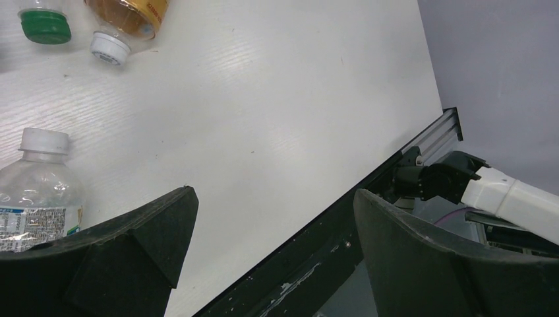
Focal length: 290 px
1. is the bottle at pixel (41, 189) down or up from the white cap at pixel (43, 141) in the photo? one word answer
down
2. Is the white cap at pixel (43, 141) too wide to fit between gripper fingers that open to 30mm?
no
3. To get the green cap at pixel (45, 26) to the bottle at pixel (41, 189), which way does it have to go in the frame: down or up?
down
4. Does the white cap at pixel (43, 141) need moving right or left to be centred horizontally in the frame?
right
